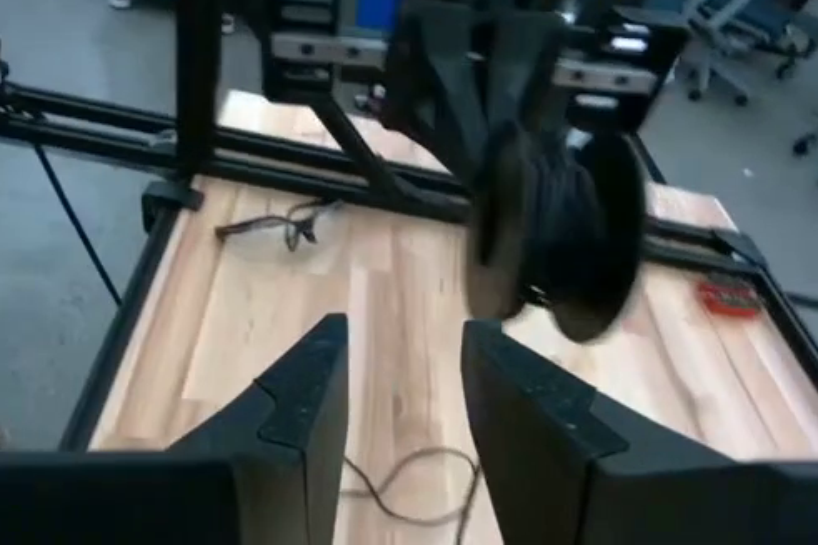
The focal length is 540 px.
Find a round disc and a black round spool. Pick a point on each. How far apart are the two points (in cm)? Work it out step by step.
Round disc: at (585, 314), depth ≈ 15.4 cm
Black round spool: at (500, 227), depth ≈ 16.1 cm
Offset in the image plane ≈ 3.4 cm
Depth offset = 16.1 - 15.4 = 0.7 cm
Total distance = √(offset in the image plane² + depth offset²) = √(3.4² + 0.7²) = 3.5 cm
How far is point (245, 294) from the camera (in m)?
0.511
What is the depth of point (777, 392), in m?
0.580
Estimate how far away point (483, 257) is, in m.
0.171
